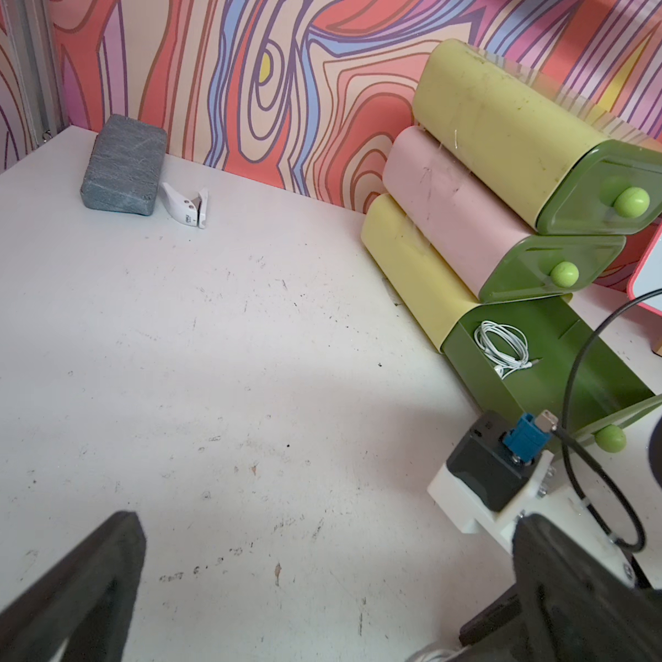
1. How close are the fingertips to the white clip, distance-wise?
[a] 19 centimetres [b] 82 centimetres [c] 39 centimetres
c
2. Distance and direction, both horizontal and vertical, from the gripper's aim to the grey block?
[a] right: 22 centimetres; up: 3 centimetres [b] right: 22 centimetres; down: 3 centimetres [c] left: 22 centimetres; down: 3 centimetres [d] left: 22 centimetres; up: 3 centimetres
d
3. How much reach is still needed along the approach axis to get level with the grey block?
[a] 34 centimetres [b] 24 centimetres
a
